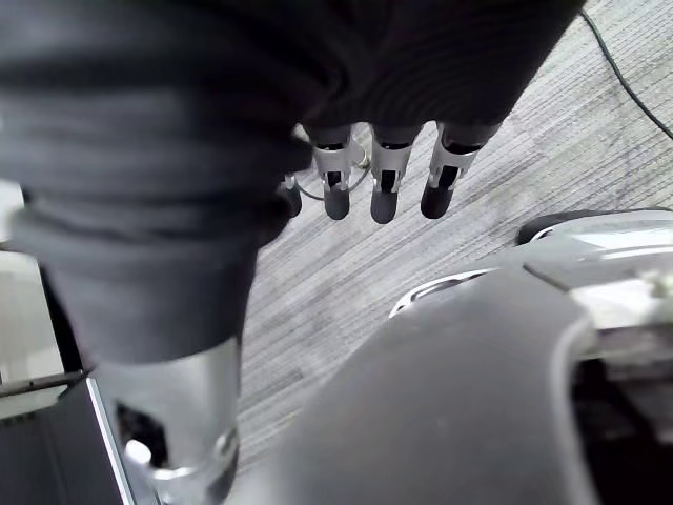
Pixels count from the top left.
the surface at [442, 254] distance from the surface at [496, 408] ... 53.2 centimeters
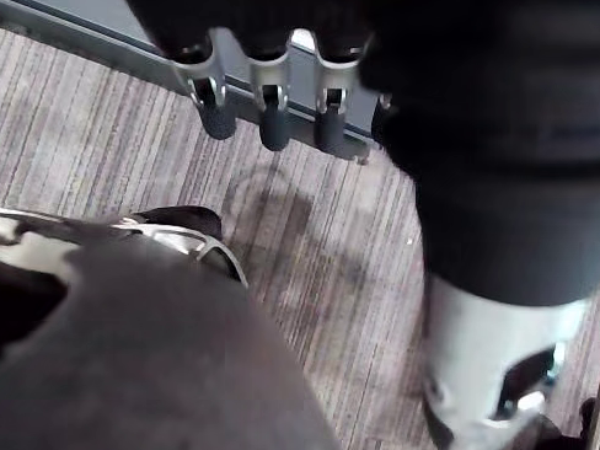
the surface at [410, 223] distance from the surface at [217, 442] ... 60.0 centimeters
